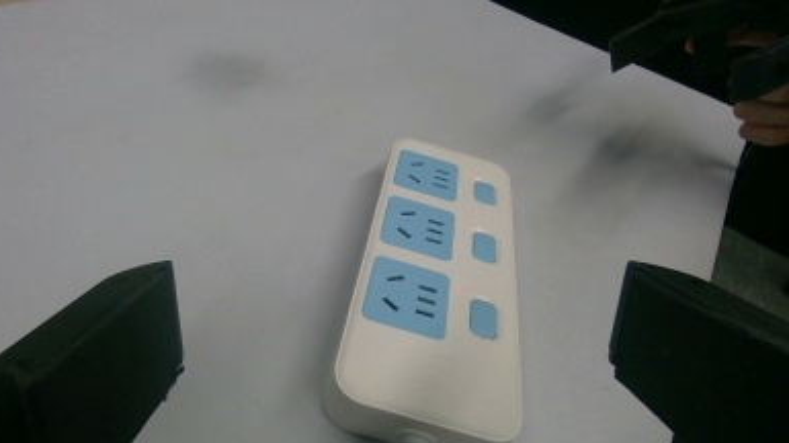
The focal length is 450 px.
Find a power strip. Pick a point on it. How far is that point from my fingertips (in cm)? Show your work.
Where the fingertips would meet: pixel (395, 271), depth ~ 11.2 cm
Power strip: pixel (423, 392), depth ~ 15.3 cm
Ahead = object depth - fingertip depth = 15.3 - 11.2 = 4.1 cm
Right of the fingertips ~ 1.4 cm
Down from the fingertips ~ 4.4 cm
Total distance = sqrt(ahead**2 + right**2 + down**2) = sqrt(4.1**2 + 1.4**2 + 4.4**2) = 6.2 cm
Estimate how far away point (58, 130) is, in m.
0.25
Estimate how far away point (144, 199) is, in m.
0.23
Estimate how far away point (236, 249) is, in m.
0.22
